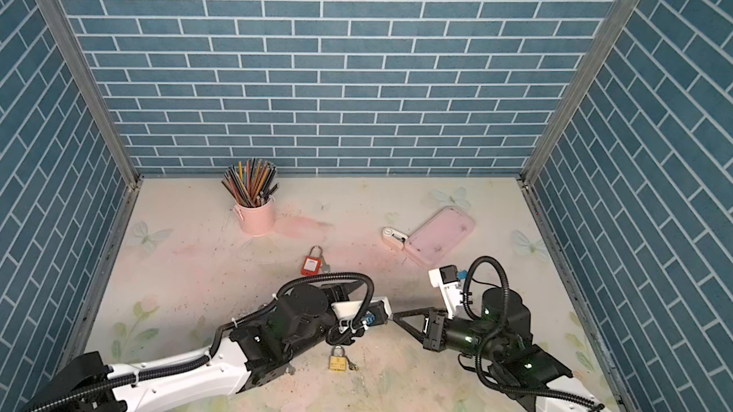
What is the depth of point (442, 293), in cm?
72.6
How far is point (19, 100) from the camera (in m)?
0.795
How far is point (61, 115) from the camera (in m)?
0.937
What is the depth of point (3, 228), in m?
0.748
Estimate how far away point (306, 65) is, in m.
0.997
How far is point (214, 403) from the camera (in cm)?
83.2
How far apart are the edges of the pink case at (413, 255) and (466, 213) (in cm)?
20.6
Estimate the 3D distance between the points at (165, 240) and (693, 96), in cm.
115.1
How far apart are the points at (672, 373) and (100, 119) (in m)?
1.385
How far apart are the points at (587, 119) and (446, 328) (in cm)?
69.5
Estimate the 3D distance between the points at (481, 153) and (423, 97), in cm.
28.7
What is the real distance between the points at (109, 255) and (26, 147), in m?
0.384
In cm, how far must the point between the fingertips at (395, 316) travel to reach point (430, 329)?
7.6
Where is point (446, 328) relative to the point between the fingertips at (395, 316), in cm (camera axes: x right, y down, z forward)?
7.3, 0.3, -7.3
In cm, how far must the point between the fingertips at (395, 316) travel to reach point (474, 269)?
17.5
